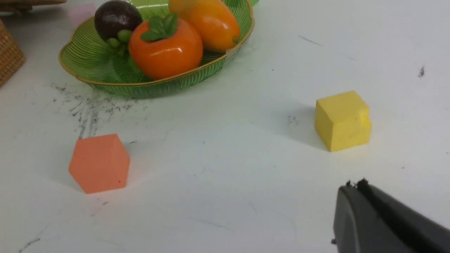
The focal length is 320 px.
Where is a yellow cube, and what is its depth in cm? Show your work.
Pixel: (342, 125)
Edges: (315, 128), (368, 115)
Apparent span = sqrt((368 - 315)^2 + (128 - 115)^2) = 55 px
Actual span ≈ 4.8 cm
Distance = focal length * actual span / apparent span = 320 * 4.8 / 55 = 27.9 cm
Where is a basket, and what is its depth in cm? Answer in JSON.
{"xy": [11, 54], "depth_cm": 45.1}
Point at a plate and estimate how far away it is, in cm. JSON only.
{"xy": [108, 71], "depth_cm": 40.8}
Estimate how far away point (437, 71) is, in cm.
33.8
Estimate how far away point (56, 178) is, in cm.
30.0
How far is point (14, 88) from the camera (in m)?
0.424
